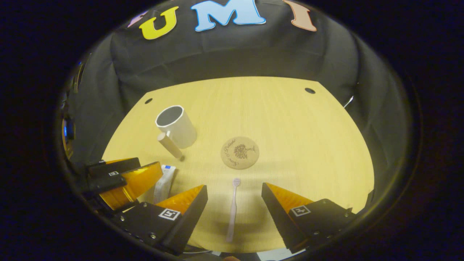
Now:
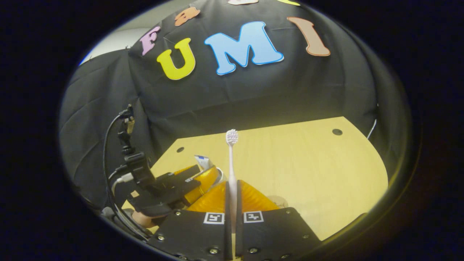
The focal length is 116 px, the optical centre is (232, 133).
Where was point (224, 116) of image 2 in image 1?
[196, 68]
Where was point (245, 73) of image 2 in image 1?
[224, 30]
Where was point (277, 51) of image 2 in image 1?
[260, 16]
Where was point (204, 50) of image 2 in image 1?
[189, 14]
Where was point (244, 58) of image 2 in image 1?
[226, 19]
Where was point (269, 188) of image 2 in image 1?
[236, 129]
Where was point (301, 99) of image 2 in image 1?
[277, 57]
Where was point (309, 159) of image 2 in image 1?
[279, 107]
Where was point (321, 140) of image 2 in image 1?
[292, 94]
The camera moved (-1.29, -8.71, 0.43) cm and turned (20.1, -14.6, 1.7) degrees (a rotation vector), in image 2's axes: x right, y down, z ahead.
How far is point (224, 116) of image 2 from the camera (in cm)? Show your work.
Match in image 1: (196, 68)
Lens distortion: too large to triangulate
Estimated depth ~ 71.9 cm
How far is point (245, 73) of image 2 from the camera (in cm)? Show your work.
Match in image 1: (224, 30)
Lens distortion: too large to triangulate
Estimated depth ~ 52.1 cm
